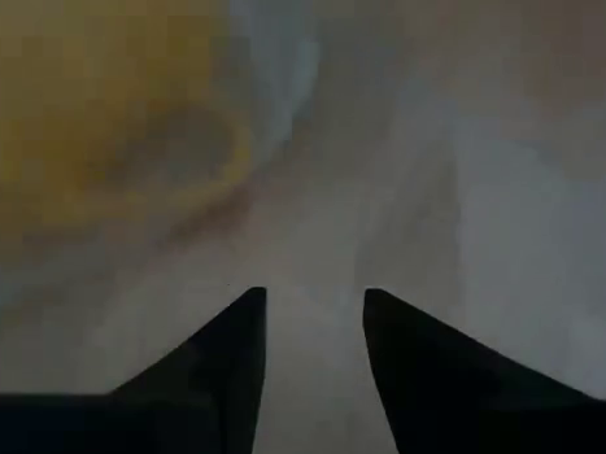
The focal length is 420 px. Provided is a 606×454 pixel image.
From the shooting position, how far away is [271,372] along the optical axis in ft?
0.504

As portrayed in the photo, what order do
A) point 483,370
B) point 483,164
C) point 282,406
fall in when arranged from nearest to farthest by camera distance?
point 483,370 < point 282,406 < point 483,164

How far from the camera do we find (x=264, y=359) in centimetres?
9.3

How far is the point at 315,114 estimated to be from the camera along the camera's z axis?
20.8cm

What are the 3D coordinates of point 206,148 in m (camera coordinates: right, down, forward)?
(-0.044, -0.036, 0.189)

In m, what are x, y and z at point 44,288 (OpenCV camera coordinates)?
(-0.097, 0.023, 0.151)

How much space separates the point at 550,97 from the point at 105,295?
0.251m

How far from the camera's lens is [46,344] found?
141 mm

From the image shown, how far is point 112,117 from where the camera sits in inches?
7.27

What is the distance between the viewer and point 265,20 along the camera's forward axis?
22.4cm

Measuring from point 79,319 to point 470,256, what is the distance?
0.163 meters

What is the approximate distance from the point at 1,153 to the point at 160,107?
7.0 cm

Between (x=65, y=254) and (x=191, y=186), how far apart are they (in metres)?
0.057

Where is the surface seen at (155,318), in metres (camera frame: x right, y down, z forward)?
(-0.055, 0.034, 0.153)

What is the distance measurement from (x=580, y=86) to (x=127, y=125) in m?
0.248

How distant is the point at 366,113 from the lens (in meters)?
0.215

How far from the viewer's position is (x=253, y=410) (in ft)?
0.268

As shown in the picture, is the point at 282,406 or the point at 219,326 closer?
the point at 219,326

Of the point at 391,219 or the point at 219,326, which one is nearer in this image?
the point at 219,326

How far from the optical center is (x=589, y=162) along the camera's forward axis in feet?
0.751

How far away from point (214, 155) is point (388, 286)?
0.095 meters

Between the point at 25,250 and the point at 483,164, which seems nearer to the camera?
the point at 25,250

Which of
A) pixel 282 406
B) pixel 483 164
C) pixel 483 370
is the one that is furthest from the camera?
pixel 483 164
